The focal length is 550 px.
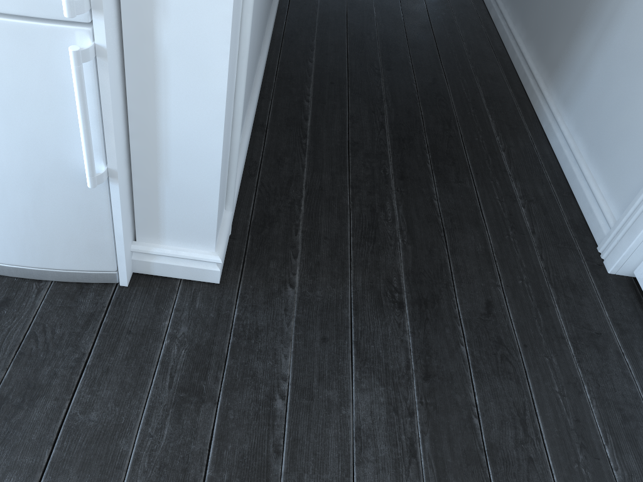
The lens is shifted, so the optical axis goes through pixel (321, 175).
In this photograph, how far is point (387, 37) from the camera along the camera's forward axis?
10.1 feet

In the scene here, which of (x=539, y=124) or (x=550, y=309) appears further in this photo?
(x=539, y=124)

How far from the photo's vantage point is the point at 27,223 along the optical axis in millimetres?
1400

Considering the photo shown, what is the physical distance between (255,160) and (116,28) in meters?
1.01

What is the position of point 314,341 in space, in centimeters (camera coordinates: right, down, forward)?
(-2, 47, 157)

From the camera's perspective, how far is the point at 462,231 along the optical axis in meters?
2.01

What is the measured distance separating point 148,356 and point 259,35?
1.28 m

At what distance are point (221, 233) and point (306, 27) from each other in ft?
5.56

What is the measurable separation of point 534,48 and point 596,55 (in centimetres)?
63

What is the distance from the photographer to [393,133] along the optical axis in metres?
2.40

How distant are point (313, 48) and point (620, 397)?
6.62 feet

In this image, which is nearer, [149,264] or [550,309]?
[149,264]

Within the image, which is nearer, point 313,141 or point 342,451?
point 342,451

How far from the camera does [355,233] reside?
1.91 m

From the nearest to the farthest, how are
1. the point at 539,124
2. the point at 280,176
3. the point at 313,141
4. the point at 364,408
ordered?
the point at 364,408, the point at 280,176, the point at 313,141, the point at 539,124

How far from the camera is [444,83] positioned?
282 cm

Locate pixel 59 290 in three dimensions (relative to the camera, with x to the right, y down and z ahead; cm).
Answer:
(-73, 32, 155)

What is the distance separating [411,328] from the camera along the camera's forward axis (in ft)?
5.44

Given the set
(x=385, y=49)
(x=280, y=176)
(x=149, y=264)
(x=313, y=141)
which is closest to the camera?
(x=149, y=264)

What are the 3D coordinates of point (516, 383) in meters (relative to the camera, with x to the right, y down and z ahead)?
(0.56, 0.60, 1.58)

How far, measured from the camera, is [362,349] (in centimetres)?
157

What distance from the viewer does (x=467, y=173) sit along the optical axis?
2.28 metres

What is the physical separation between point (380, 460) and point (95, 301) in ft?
2.85
